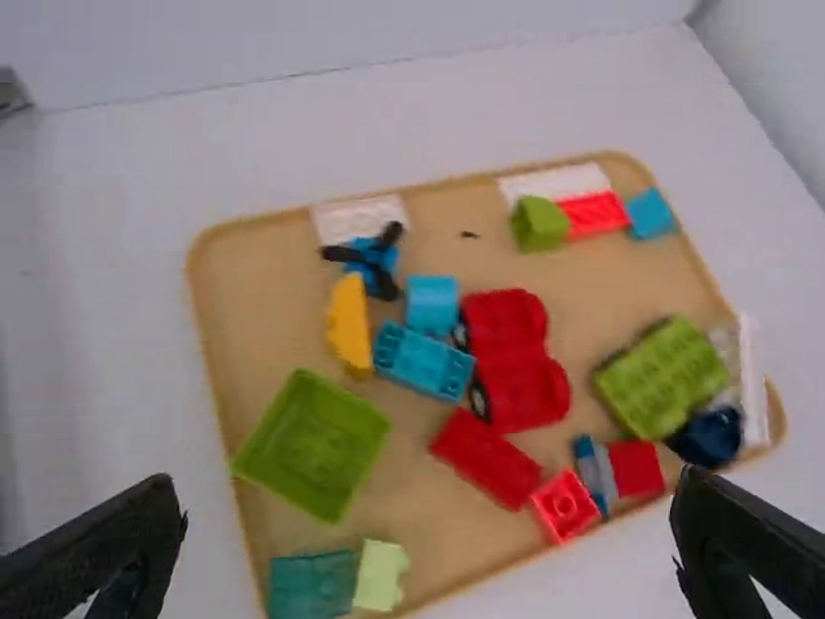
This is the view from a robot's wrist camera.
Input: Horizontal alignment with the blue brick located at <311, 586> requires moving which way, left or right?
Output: left
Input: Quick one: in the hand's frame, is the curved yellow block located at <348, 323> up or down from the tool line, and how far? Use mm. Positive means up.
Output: -67
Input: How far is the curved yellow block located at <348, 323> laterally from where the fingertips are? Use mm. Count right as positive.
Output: -46
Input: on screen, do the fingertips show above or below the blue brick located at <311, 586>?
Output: Above
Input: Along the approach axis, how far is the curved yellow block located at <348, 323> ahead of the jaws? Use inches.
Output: 8.0
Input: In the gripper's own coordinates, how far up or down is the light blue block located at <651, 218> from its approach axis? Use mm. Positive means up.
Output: -35
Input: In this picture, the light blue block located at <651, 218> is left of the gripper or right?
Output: right
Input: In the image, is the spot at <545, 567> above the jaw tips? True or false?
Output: False
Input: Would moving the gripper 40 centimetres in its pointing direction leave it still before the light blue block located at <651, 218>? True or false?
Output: False
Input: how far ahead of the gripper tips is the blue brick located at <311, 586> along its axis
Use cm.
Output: 10.7
